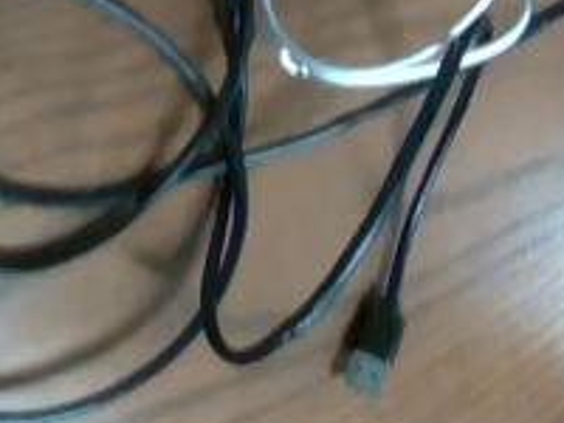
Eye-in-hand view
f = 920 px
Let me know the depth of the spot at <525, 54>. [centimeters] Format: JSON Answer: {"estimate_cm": 38.3}
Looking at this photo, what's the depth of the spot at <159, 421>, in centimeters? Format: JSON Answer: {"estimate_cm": 28.4}
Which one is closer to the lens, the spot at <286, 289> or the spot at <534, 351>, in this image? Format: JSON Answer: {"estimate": "spot at <286, 289>"}
